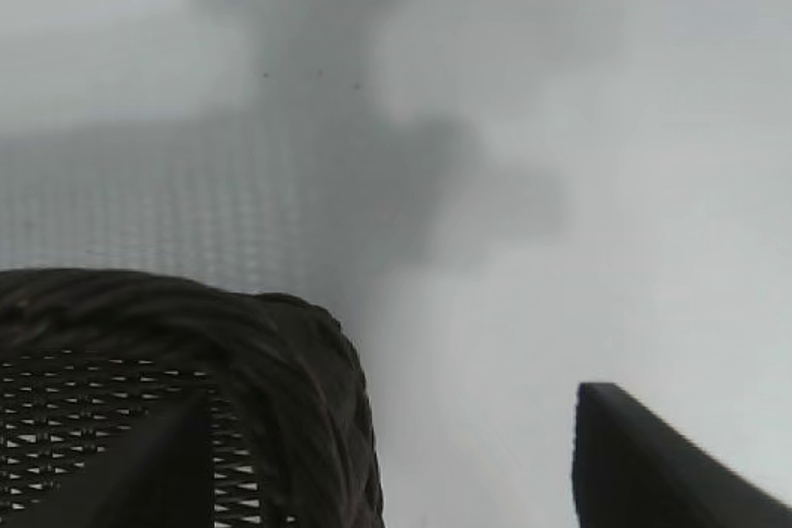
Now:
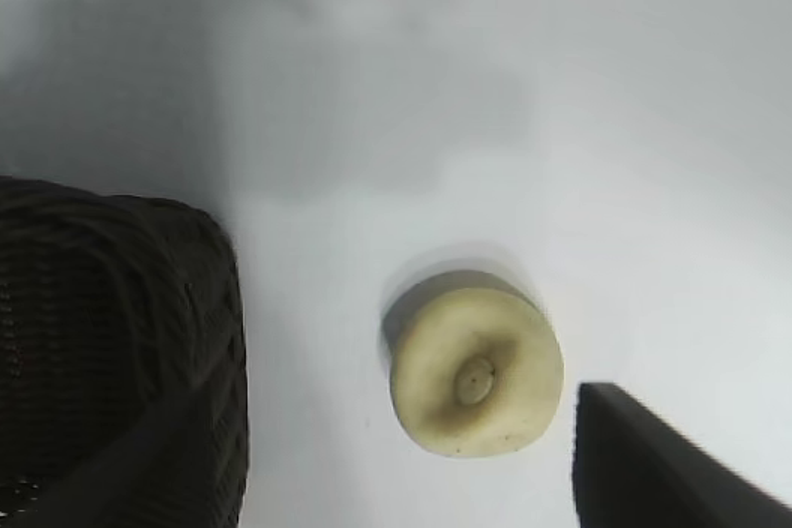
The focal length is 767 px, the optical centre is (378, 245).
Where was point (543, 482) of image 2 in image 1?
out of view
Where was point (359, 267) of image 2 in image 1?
hidden
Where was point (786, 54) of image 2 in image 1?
out of view
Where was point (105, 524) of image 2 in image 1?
on the gripper
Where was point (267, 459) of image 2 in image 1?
out of view
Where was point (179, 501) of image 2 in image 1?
on the gripper
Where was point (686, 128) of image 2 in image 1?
out of view
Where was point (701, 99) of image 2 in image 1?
out of view
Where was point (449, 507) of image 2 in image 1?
out of view
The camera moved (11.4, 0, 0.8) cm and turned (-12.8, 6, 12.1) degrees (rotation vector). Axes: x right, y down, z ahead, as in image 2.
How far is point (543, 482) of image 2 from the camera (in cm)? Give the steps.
Same point in image 1: out of view, so can't triangulate
Depth by eye ≈ 31.3 cm
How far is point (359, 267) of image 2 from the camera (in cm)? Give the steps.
Same point in image 1: hidden, so can't triangulate
Depth by eye ≈ 31.4 cm
